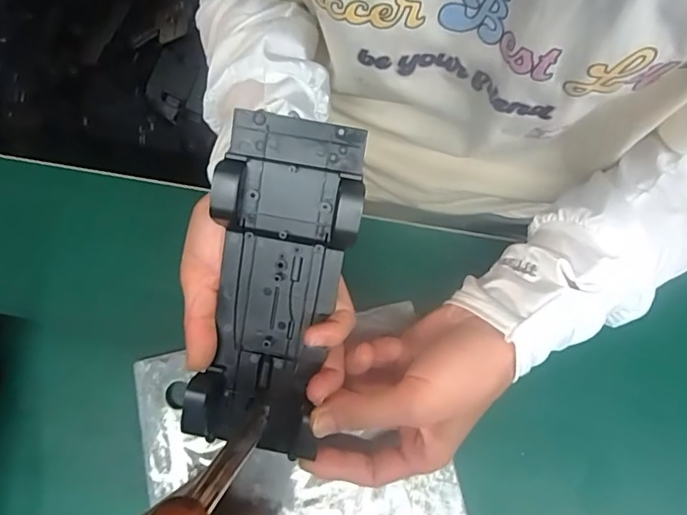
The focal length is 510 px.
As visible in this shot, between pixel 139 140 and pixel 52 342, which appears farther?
pixel 139 140

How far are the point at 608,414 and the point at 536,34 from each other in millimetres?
253

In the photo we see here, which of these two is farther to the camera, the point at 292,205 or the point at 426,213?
the point at 426,213

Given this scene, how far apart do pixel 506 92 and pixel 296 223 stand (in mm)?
145

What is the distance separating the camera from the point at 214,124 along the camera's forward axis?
36.0 cm

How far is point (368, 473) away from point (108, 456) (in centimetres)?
18.9

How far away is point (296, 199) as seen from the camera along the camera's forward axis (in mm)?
274

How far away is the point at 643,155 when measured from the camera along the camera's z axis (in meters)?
0.33

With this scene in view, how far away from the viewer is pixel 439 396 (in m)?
0.26

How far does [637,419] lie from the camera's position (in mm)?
349

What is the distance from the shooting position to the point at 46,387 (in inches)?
13.79

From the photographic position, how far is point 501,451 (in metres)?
0.34

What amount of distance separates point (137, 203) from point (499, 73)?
274mm

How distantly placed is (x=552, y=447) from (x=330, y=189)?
0.750 feet

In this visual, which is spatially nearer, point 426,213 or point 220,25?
point 220,25

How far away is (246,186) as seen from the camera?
0.889 feet

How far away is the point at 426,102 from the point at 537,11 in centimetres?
11.5

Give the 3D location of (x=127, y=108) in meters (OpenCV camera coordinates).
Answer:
(-0.358, -0.248, 0.829)

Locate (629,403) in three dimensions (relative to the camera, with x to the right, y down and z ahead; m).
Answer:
(0.197, 0.100, 0.354)

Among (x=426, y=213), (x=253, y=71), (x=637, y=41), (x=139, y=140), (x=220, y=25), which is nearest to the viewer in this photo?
(x=637, y=41)

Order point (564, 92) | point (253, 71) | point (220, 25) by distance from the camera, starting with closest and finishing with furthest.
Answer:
point (564, 92) < point (253, 71) < point (220, 25)

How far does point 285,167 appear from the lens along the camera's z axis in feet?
0.89

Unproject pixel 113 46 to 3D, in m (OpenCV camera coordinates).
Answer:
(-0.398, -0.364, 0.860)
